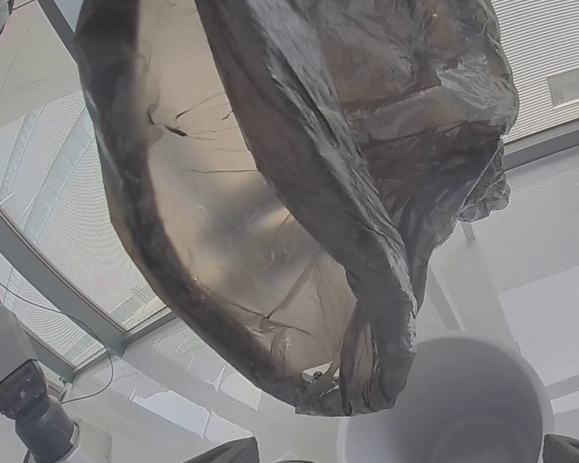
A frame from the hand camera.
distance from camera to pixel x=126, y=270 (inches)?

62.6 in

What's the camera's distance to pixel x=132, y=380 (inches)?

58.7 in

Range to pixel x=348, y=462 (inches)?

10.1 in

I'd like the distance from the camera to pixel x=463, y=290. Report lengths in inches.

23.7 in

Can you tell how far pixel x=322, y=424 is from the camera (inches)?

23.1 in

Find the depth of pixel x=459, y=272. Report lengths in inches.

25.6 in

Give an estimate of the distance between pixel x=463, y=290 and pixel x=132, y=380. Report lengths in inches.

65.5 in

